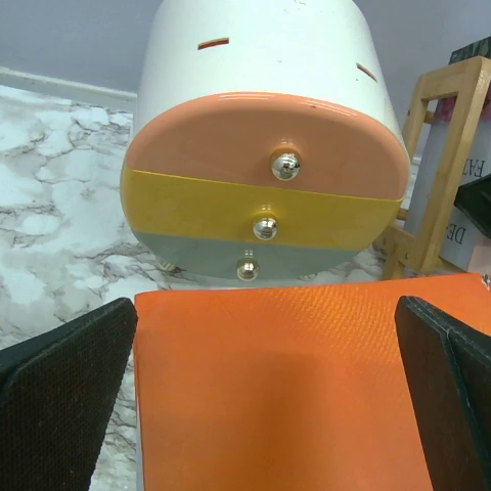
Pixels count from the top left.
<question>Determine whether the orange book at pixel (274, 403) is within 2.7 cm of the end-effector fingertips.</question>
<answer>No.</answer>
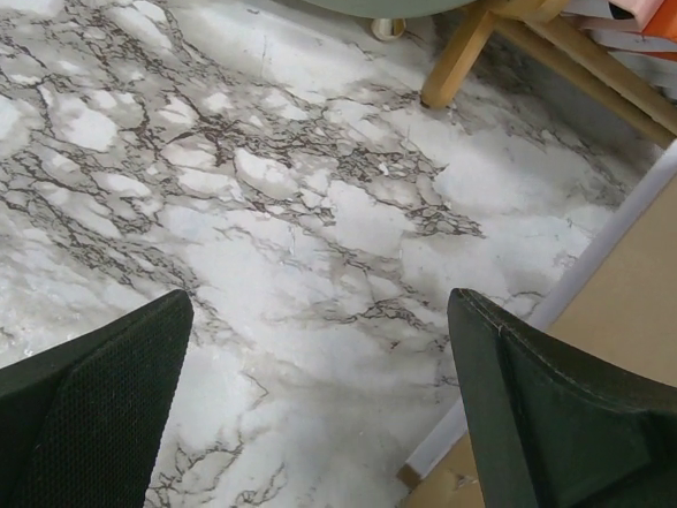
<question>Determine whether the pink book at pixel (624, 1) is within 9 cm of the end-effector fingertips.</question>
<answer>No.</answer>
